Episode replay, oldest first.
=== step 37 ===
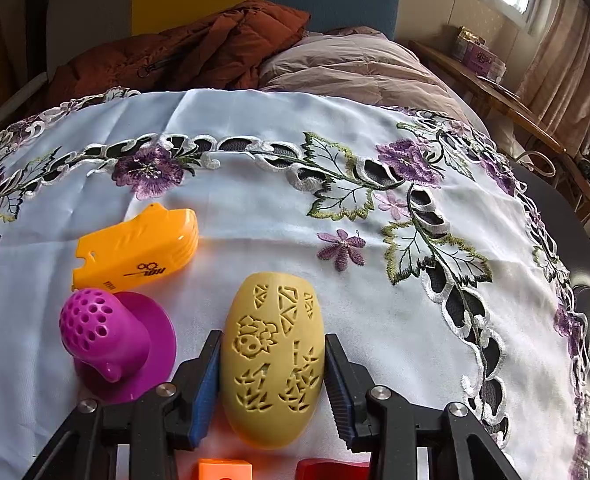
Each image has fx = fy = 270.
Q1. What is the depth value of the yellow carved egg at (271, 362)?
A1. In camera coordinates, the yellow carved egg at (271, 362) has a depth of 9.2 cm.

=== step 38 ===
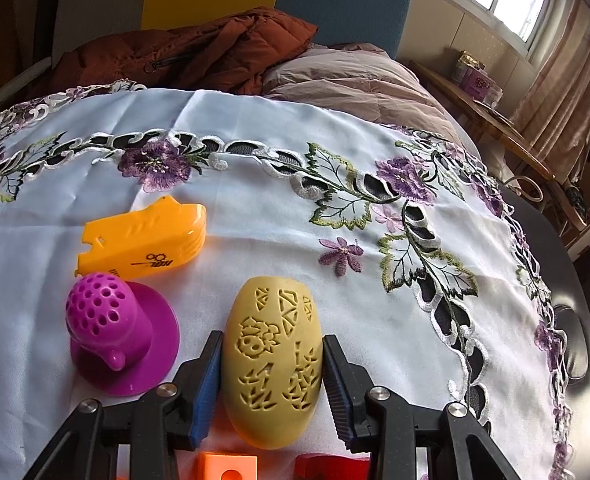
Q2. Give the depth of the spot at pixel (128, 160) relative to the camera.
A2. The spot at pixel (128, 160) lies at roughly 16.8 cm from the camera.

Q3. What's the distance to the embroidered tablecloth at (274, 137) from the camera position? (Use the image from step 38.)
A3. The distance from the camera to the embroidered tablecloth at (274, 137) is 22.3 cm.

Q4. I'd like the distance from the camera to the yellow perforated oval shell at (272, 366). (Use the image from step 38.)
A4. The camera sees the yellow perforated oval shell at (272, 366) at a depth of 9.1 cm.

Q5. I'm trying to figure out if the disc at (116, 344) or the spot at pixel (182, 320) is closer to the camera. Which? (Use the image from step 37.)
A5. Measured from the camera, the closer of the disc at (116, 344) and the spot at pixel (182, 320) is the disc at (116, 344).

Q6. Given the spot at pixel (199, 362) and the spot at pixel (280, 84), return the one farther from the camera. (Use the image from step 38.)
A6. Comparing the spot at pixel (280, 84) and the spot at pixel (199, 362), the more distant object is the spot at pixel (280, 84).

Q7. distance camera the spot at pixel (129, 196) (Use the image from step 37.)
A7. Seen from the camera, the spot at pixel (129, 196) lies at a depth of 15.3 cm.

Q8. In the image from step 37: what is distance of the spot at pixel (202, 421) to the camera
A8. The spot at pixel (202, 421) sits 6.7 cm from the camera.

